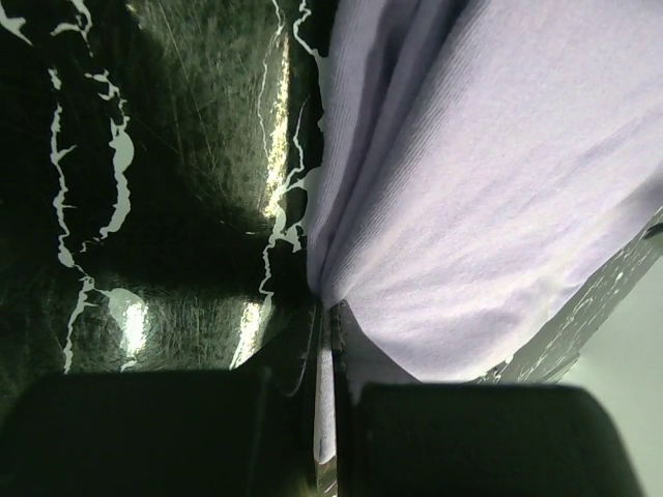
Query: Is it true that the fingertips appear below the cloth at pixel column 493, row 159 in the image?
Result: Yes
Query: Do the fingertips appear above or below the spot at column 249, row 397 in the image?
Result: Above
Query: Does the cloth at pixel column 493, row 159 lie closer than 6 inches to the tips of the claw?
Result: Yes
